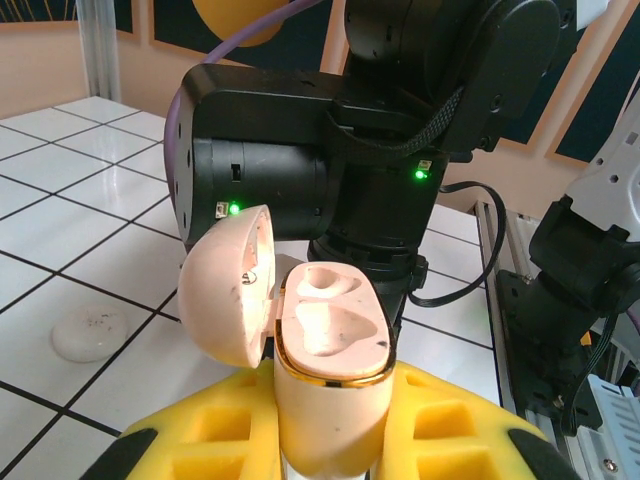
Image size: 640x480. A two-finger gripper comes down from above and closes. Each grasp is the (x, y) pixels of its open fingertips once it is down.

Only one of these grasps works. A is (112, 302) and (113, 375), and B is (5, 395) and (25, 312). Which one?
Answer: A

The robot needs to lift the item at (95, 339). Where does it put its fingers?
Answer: [[34, 352], [142, 326]]

